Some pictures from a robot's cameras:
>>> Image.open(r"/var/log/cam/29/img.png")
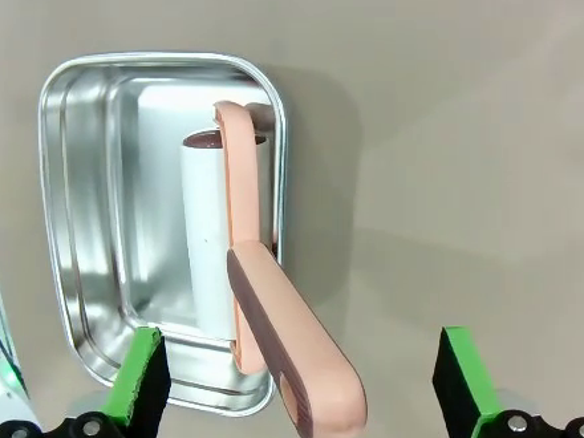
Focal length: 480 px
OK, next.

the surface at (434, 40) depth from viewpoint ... 22 centimeters.
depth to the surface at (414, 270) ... 26 centimeters.
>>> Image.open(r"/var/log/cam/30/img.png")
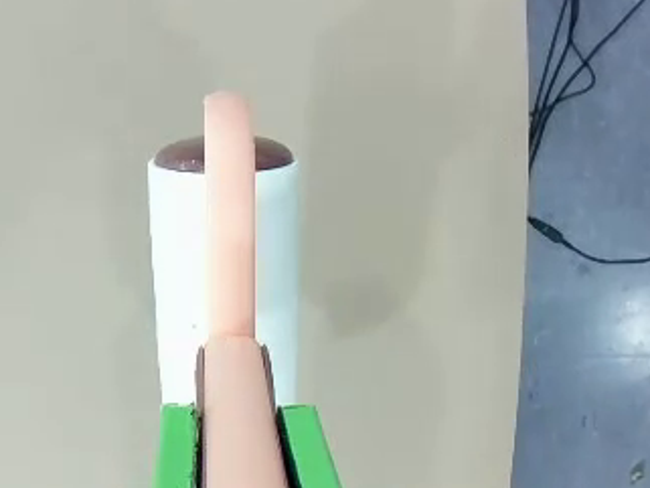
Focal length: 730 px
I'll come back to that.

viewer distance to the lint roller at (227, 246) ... 18 centimeters.
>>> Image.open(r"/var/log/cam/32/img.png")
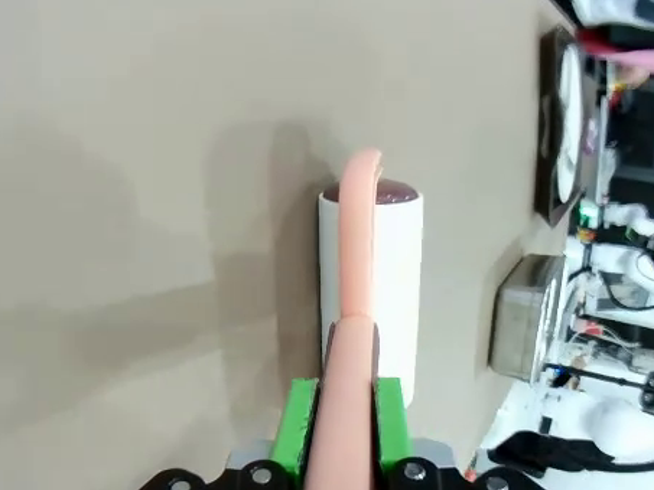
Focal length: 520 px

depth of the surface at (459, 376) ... 49 centimeters.
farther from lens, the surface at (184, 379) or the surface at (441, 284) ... The surface at (441, 284).
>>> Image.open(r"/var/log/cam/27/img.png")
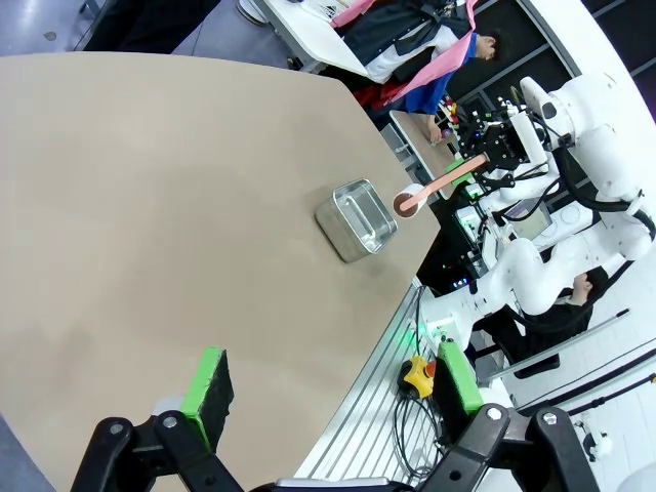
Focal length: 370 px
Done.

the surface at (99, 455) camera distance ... 8 centimeters.
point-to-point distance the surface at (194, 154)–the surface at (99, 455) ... 46 centimeters.
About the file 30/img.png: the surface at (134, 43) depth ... 32 centimeters.
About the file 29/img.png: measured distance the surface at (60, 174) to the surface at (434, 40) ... 20 centimeters.
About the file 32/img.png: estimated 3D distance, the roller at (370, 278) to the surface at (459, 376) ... 34 centimeters.
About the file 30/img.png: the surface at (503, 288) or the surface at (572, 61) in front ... The surface at (503, 288).
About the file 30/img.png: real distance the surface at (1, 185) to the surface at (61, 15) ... 9 centimeters.
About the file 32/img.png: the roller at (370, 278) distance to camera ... 19 centimeters.
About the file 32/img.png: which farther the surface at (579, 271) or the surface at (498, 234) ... The surface at (579, 271).
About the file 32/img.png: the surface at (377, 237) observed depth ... 21 centimeters.
